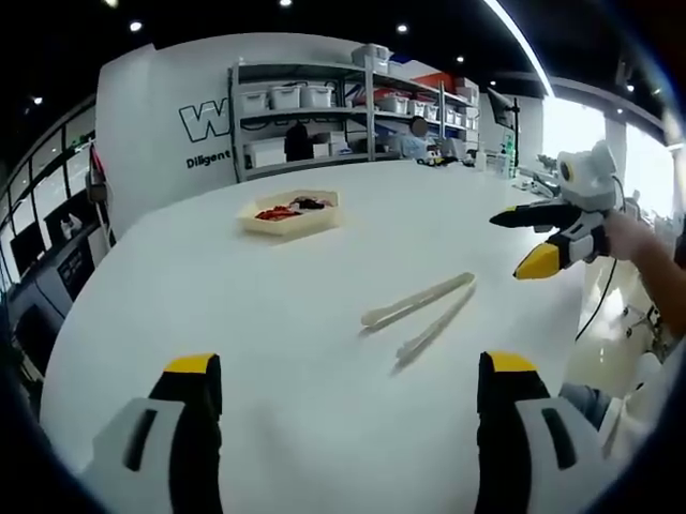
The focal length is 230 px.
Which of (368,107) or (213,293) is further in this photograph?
(368,107)

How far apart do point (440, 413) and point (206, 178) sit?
275.9 centimetres

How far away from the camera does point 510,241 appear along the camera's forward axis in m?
0.325

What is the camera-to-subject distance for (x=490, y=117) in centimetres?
355.8

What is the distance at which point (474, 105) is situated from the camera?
3.283 metres

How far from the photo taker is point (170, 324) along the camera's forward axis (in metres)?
0.187

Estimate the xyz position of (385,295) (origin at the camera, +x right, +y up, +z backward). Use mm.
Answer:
(39, -39, -231)

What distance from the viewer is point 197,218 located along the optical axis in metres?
0.524

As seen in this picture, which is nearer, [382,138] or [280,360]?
[280,360]

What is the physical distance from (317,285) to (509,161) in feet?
4.386

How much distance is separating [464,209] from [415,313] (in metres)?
0.383

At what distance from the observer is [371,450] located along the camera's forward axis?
0.099 meters

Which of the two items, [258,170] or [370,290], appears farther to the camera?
[258,170]

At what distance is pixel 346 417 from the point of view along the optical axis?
4.77 inches

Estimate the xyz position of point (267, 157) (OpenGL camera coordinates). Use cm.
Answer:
(-78.5, 97.6, -196.6)

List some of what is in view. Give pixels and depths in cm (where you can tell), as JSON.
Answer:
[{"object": "white table", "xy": [268, 321], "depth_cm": 20.1}, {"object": "white wall", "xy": [161, 129]}]

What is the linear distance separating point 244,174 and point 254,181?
45.28 inches

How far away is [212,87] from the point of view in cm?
163.4
